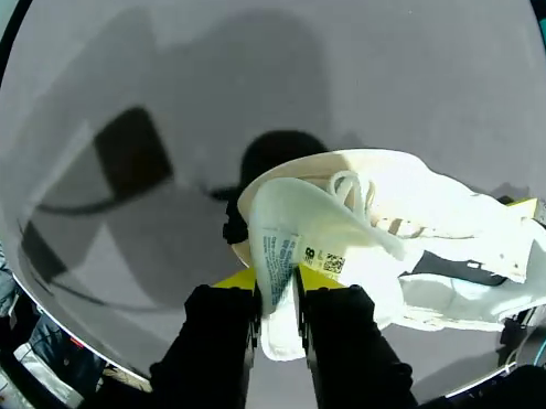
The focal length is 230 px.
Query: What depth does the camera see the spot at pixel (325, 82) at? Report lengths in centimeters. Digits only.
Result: 15.4
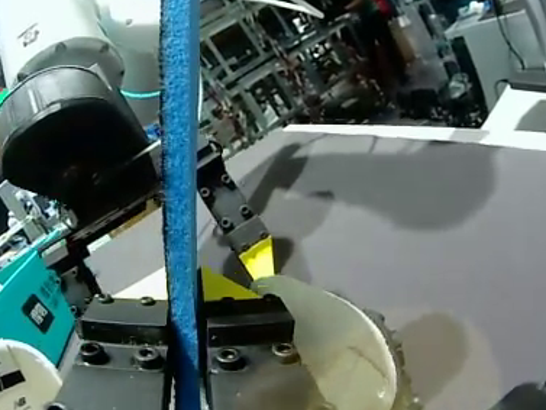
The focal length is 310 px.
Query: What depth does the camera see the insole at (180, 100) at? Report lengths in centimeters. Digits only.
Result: 6.7
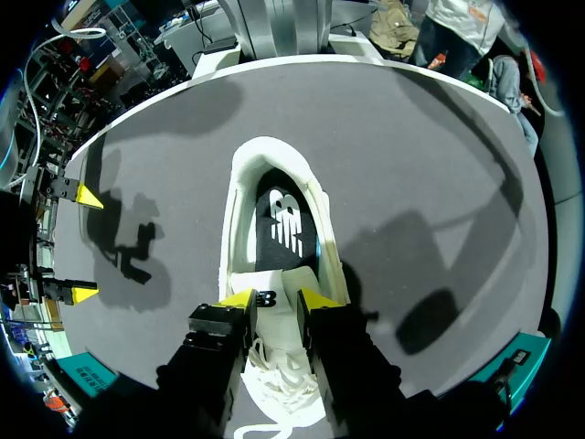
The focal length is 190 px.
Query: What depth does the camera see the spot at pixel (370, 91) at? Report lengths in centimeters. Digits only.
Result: 24.3
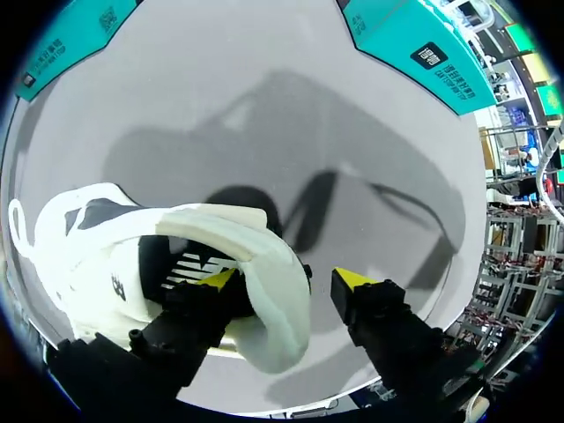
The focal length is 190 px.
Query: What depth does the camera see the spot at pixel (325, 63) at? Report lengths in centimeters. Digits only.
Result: 18.4
